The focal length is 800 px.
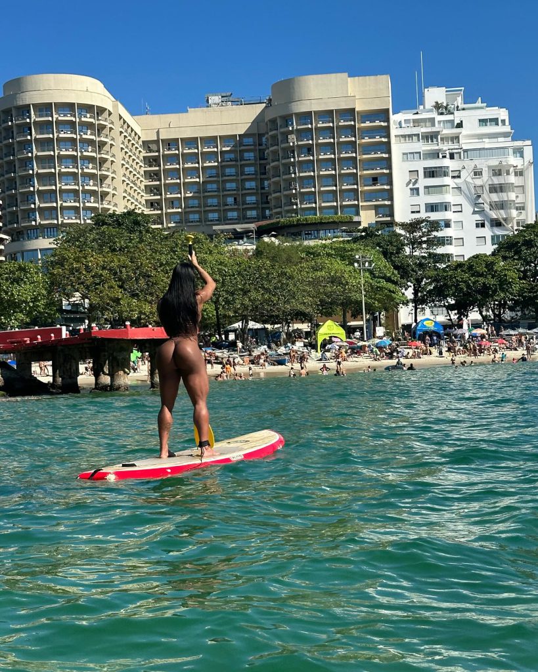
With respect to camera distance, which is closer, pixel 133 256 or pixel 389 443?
pixel 389 443

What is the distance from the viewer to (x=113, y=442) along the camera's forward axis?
15.4 meters

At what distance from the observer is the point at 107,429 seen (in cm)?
1875

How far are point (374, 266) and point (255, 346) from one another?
17.3 m

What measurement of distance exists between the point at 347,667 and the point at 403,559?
197cm

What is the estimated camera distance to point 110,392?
130ft

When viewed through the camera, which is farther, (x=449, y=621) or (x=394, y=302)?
(x=394, y=302)

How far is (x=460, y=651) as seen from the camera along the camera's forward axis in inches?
178

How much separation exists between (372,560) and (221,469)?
4518 mm

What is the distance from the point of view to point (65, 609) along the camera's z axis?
530 centimetres

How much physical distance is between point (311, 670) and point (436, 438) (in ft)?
33.2

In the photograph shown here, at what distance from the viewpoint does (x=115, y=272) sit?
52.9 m

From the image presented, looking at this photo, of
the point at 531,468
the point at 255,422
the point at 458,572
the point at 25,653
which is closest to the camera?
the point at 25,653

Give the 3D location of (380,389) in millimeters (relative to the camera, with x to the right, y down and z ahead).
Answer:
(4469, 2142, 32156)

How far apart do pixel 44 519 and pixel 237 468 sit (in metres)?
3.15

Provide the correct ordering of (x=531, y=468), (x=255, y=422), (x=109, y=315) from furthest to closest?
(x=109, y=315), (x=255, y=422), (x=531, y=468)

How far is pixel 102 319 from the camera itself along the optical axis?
55.1m

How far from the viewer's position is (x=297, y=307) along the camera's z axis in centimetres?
6425

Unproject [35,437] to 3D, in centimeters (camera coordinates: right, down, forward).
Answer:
(-516, 225, 1780)

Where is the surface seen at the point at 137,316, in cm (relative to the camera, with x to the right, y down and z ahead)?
(-836, -123, 5116)

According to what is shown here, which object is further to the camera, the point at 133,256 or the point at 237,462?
the point at 133,256

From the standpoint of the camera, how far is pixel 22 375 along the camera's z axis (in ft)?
135

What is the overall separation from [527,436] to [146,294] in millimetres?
41725
